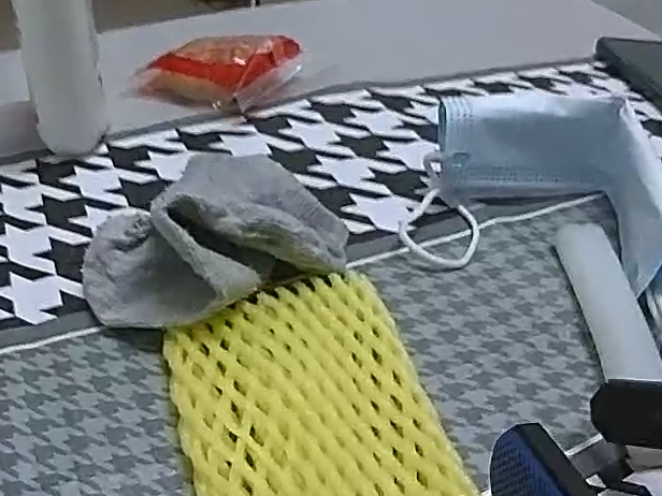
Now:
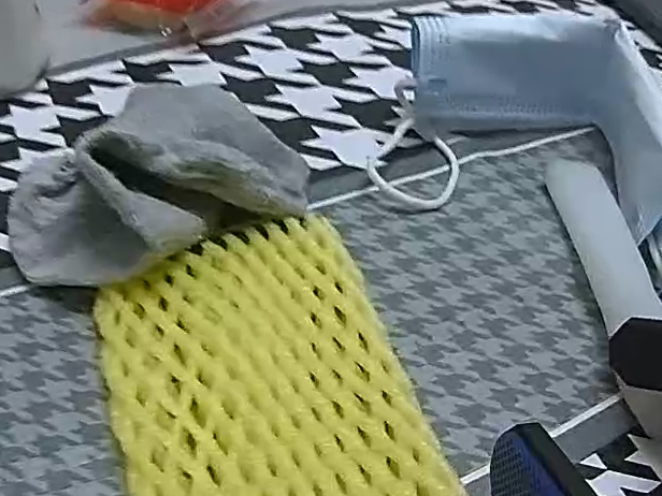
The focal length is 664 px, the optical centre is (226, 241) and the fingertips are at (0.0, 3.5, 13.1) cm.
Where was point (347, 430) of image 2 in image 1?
[384, 449]
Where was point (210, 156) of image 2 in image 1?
[266, 218]
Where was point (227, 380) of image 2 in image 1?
[281, 408]
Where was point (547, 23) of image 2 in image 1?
[559, 101]
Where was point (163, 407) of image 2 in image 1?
[227, 429]
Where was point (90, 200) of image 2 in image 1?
[160, 254]
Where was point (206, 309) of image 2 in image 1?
[262, 349]
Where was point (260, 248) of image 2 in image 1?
[307, 299]
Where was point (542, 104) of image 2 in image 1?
[554, 174]
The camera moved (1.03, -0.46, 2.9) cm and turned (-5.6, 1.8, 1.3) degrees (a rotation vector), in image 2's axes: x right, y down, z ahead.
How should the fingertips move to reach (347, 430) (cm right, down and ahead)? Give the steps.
Same point in image 1: (384, 449)
Lens distortion: too large to triangulate
Depth ≈ 14.2 cm
Right of the camera ≈ 2.7 cm
Down from the camera ≈ 4.2 cm
From the fingertips = (right, down, depth) − fingertips = (2.7, 4.2, 14.2) − (0.0, 3.5, 13.1) = (2.7, 0.7, 1.1) cm
Is that point where the fingertips would close? maybe
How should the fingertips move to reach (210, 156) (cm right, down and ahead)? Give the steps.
Same point in image 1: (266, 218)
Lens distortion: small
Corrected for the turn = (266, 218) rotated by (5.6, -1.8, -1.3) degrees = (244, 152)
Shift in x = 244 − 210 = 34 px
Pixels from centre = 244 − 226 = 18 px
Depth = (focal length × move right − pixels from centre × move ahead) ÷ shift = (664 × 1.03 − 18 × 2.9) ÷ 34 = (683.92 − 52.2) ÷ 34 = 631.72 ÷ 34 = 18.6 cm
Right of the camera = (x − centre x) × depth ÷ focal length = (210 − 226) × 18.6 ÷ 664 = -0.4 cm
Down from the camera = (y − centre y) × depth ÷ focal length = (156 − 241) × 18.6 ÷ 664 = -2.4 cm
From the fingertips = (right, down, depth) − fingertips = (-0.4, -2.4, 18.6) − (0.0, 3.5, 13.1) = (-0.4, -5.9, 5.5) cm
Is that point where the fingertips would close? no
